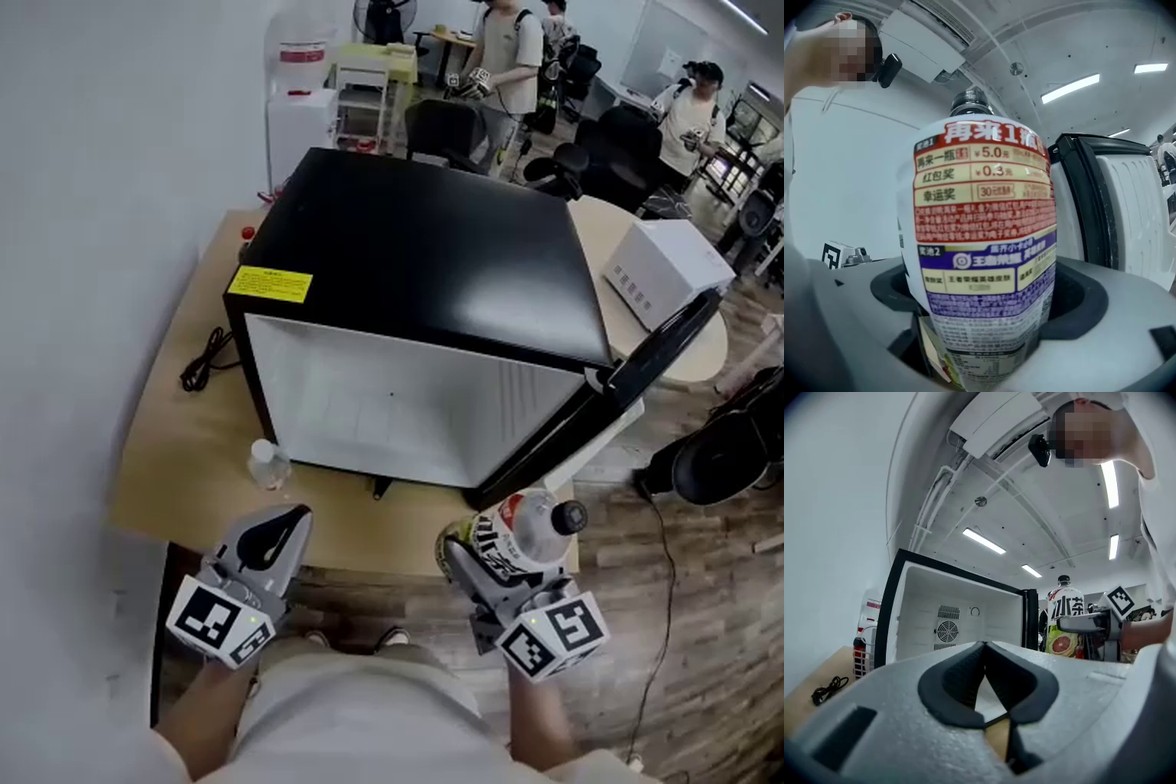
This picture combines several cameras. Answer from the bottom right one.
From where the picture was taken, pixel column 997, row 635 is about 45.2 cm away.
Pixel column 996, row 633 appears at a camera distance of 45.8 cm.
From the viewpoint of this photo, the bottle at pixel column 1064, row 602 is 19.9 cm away.
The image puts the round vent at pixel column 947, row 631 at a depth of 43.6 cm.
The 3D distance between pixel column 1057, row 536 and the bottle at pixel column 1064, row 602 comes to 363.8 cm.
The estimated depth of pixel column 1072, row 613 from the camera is 18.6 cm.
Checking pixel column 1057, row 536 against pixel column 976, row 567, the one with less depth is pixel column 1057, row 536.
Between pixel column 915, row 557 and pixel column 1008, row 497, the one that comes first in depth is pixel column 915, row 557.
